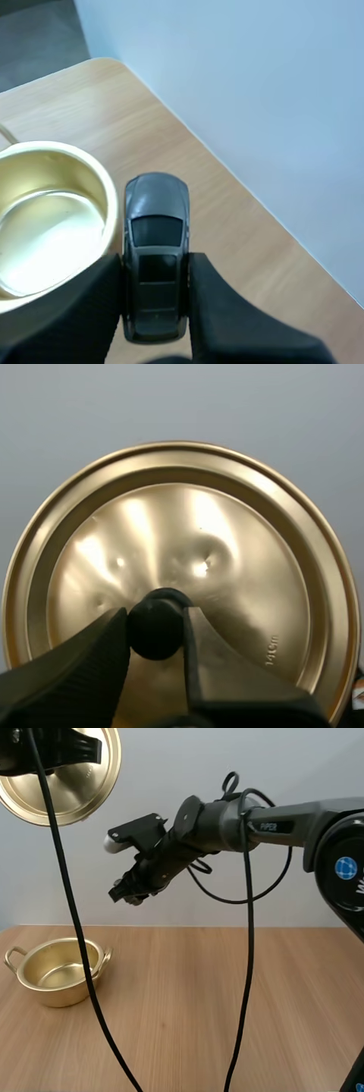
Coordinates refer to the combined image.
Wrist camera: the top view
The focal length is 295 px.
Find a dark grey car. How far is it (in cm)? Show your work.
Position in the image: (157, 251)
Endpoints: (153, 342), (158, 173)
Size in the image = √((158 − 153)² + (342 − 173)²) = 169 px
True size ≈ 6.6 cm
Depth = focal length × true size ÷ size in the image = 295 × 6.6 ÷ 169 = 11.5 cm
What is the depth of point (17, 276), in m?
0.292
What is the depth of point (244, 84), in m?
0.277
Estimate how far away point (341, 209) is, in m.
0.260
